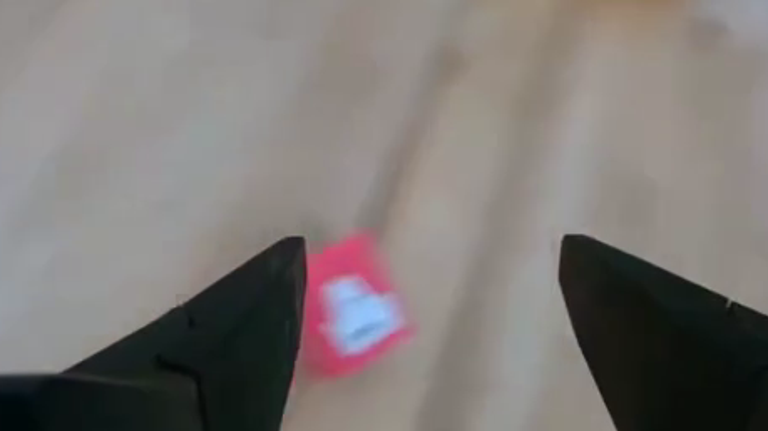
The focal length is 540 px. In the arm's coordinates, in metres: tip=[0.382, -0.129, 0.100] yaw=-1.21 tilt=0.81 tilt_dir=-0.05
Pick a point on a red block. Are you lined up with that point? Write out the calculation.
Red block: pixel (350, 321)
Going straight down, the gripper lands at: (323, 297)
Error right in the image ≈ 0.009 m
Error up in the image ≈ -0.008 m
Image right, in the arm's axes = (cos(yaw), sin(yaw)) = (cos(-1.21), sin(-1.21)) = (0.353, -0.936)
Image up, in the arm's axes = (-sin(yaw), cos(yaw)) = (0.936, 0.353)
Move = error right × image right + error up × image up = 0.009 × (0.353, -0.936) + (-0.008) × (0.936, 0.353) = (-0.004, -0.011) m
New position = tip + move = (0.382, -0.129) + (-0.004, -0.011) = (0.378, -0.140) m
Length of the move = √((-0.004)² + (-0.011)²) = 0.012 m
Lined up (within 0.02 m)? 0.012 < 0.02, so yes
